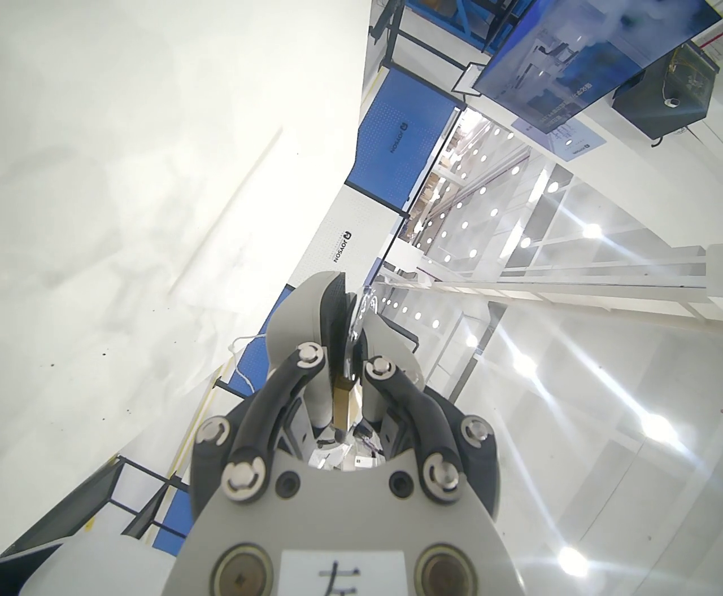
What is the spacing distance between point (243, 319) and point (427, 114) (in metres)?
3.60

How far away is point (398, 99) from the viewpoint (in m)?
3.12

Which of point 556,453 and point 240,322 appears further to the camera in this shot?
point 556,453

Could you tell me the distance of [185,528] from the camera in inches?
140.87

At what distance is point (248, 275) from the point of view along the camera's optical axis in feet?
1.34

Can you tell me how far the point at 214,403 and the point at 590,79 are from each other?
5248mm

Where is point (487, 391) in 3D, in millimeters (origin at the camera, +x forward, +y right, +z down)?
(5463, 2784, 1926)

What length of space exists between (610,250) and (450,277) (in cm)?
297.2

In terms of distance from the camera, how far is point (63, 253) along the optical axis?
12.6cm

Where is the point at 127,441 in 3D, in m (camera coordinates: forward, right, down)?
(0.320, -0.280, 0.180)

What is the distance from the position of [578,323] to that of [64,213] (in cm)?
562.0

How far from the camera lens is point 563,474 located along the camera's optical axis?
3933 mm

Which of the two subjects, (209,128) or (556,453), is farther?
(556,453)

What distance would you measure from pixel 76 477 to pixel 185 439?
13.381 ft

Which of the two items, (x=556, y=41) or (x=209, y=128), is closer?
(x=209, y=128)

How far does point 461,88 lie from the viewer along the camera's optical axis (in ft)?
8.27

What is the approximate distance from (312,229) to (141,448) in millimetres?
2612

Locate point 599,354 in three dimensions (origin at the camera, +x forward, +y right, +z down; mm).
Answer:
(3893, 3745, 851)

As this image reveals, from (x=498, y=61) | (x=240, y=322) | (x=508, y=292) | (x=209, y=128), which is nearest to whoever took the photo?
(x=209, y=128)

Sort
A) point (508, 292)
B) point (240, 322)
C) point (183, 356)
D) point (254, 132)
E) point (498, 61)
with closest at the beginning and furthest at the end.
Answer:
point (254, 132) → point (183, 356) → point (240, 322) → point (498, 61) → point (508, 292)

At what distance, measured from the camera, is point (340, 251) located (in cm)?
326.0

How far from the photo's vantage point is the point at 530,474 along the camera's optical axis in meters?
4.36

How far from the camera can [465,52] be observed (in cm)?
255.0
